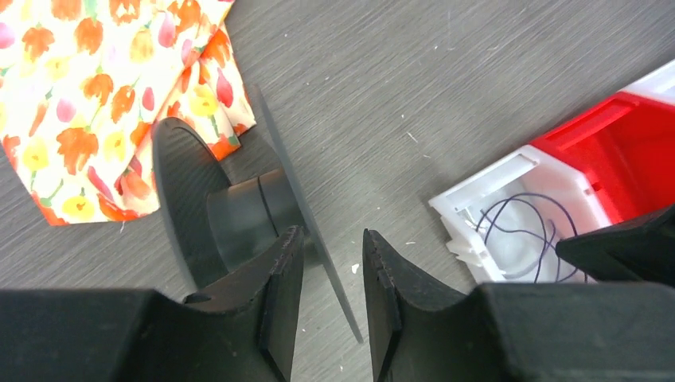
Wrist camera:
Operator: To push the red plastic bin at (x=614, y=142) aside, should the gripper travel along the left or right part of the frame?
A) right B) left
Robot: A
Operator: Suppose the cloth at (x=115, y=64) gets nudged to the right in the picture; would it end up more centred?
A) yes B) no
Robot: A
